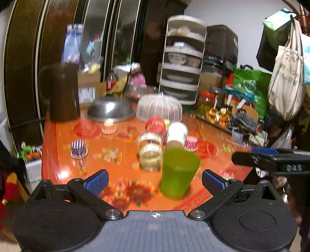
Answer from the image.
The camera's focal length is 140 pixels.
lens-to-brown jug near (60,93) distance: 49.5 cm
lens-to-point (111,132) distance: 51.0 cm
lens-to-point (164,194) distance: 29.7 cm
